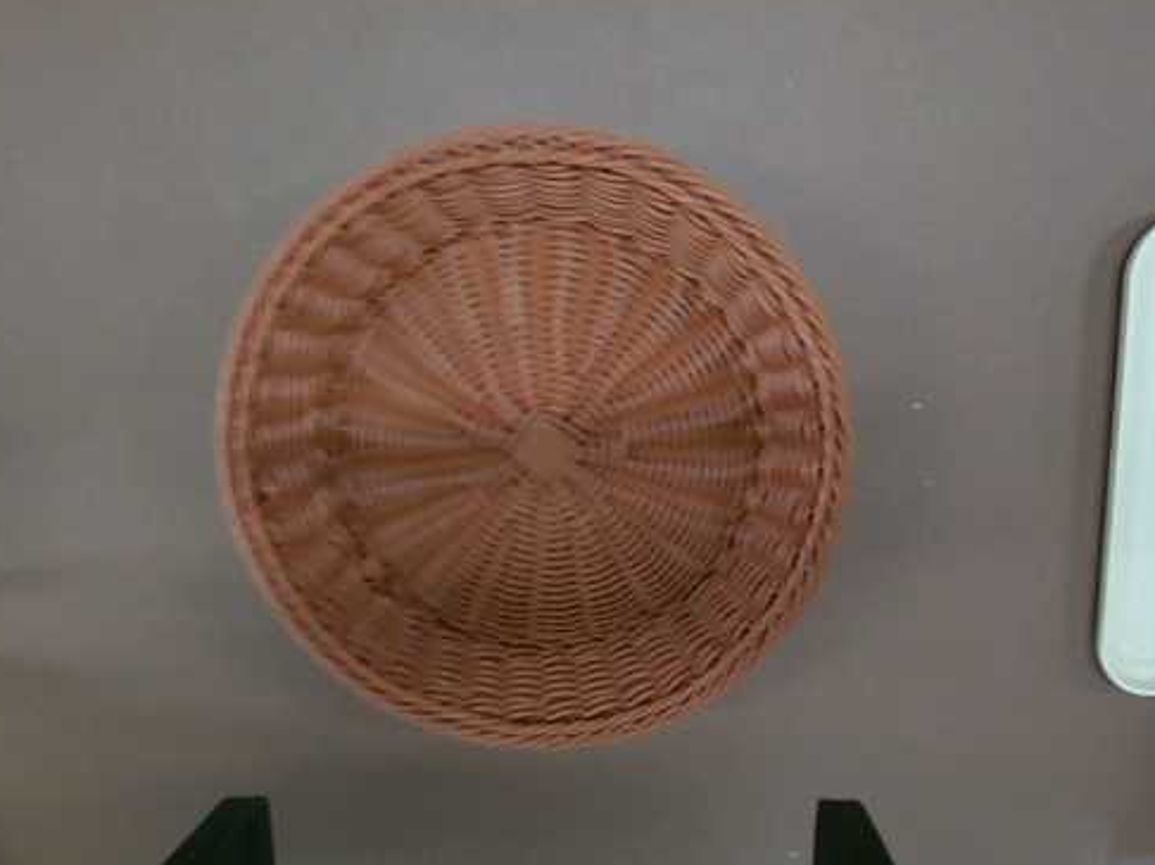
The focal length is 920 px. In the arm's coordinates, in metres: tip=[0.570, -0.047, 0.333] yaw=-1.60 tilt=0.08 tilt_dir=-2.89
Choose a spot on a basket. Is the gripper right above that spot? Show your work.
Basket: pixel (535, 433)
Spot straight below the gripper: (578, 472)
Offset right in the picture ~ -0.022 m
Offset up in the picture ~ 0.020 m
Picture right, in the arm's axes = (cos(yaw), sin(yaw)) = (cos(-1.60), sin(-1.60)) = (-0.029, -1.000)
Picture up, in the arm's axes = (-sin(yaw), cos(yaw)) = (1.000, -0.029)
Move = offset right * picture right + offset up * picture up = -0.022 * (-0.029, -1.000) + 0.020 * (1.000, -0.029) = (0.021, 0.021) m
Target = tip + move = (0.570, -0.047) + (0.021, 0.021) = (0.591, -0.026) m
Length of the move = sqrt(0.021**2 + 0.021**2) = 0.030 m
Lined up (within 0.02 m)? 0.030 >= 0.02, so no
